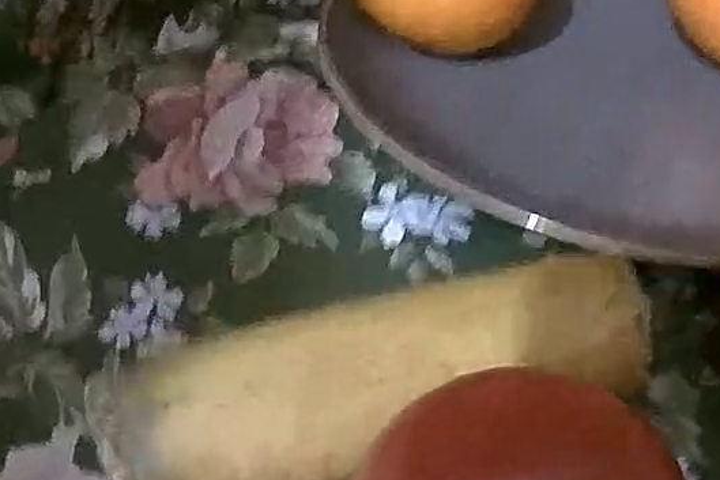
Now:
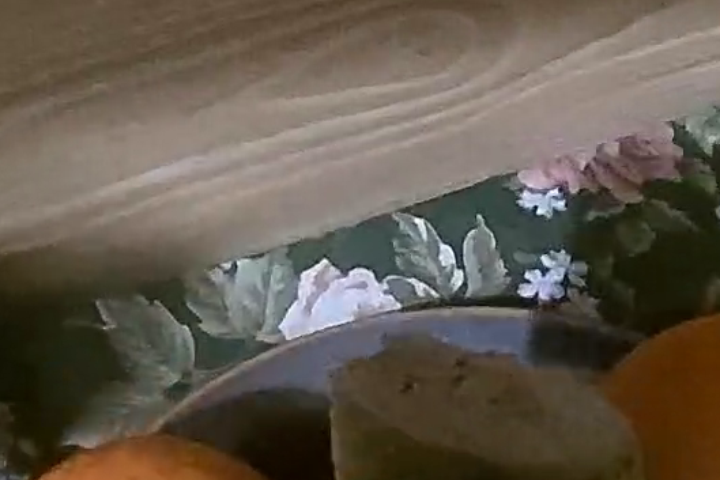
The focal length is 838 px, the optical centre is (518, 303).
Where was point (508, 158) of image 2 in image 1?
out of view
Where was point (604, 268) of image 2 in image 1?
out of view
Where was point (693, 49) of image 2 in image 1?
out of view
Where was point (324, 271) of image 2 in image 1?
out of view
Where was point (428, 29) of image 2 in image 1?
out of view
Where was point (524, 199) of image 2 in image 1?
out of view
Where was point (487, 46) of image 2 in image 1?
out of view
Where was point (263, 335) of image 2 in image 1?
out of view
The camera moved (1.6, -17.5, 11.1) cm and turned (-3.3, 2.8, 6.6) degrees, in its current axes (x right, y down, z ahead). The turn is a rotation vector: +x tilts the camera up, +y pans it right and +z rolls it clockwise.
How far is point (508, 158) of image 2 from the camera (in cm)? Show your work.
In image 1: out of view, so can't triangulate
Depth by eye ≈ 26.7 cm
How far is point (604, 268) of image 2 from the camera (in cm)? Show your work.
In image 1: out of view, so can't triangulate
Depth by eye ≈ 24.3 cm
